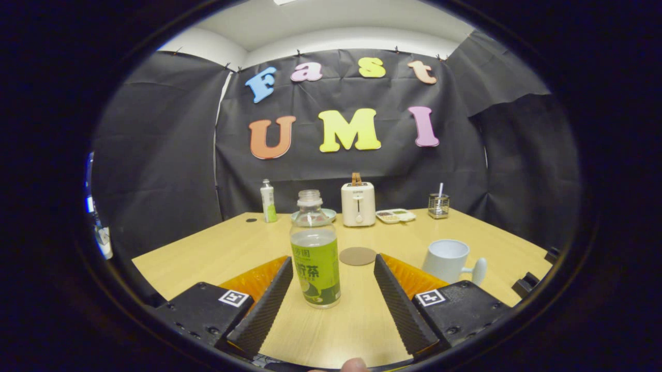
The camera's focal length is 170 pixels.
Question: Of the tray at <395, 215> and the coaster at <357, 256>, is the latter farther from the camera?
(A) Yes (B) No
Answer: B

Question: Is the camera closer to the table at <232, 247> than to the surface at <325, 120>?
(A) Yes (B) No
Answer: A

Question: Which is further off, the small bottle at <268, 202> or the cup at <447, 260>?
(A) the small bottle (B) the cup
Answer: A

